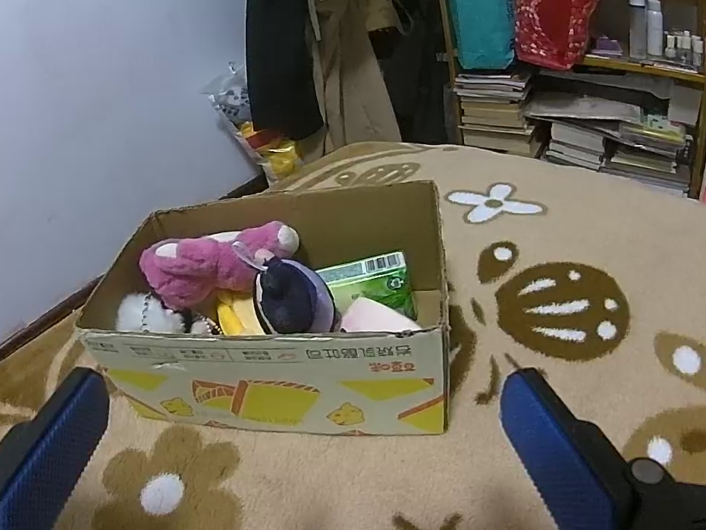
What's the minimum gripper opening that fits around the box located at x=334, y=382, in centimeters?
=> 18.2 cm
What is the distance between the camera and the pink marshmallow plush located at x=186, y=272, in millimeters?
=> 324 mm
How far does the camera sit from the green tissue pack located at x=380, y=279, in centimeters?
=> 34.5 cm
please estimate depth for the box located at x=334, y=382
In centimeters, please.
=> 26.5 cm
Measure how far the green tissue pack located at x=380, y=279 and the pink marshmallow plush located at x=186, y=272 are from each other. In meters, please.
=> 0.142 m
